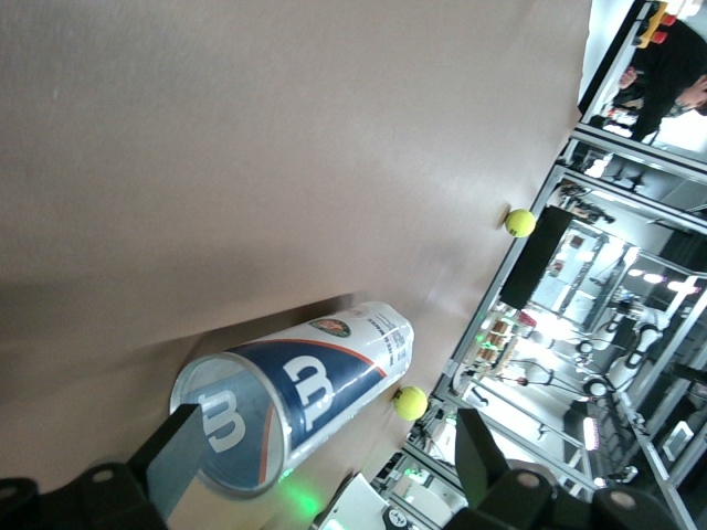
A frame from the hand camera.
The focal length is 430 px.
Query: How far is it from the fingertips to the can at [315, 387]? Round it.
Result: Around 0.06 m
